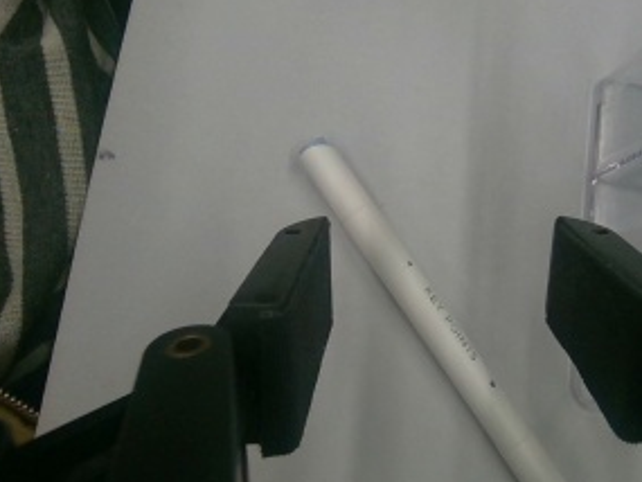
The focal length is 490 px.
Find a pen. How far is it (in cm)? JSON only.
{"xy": [408, 280], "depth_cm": 16.2}
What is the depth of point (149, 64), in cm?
17.1
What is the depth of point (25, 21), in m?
0.191
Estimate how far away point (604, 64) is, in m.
0.198
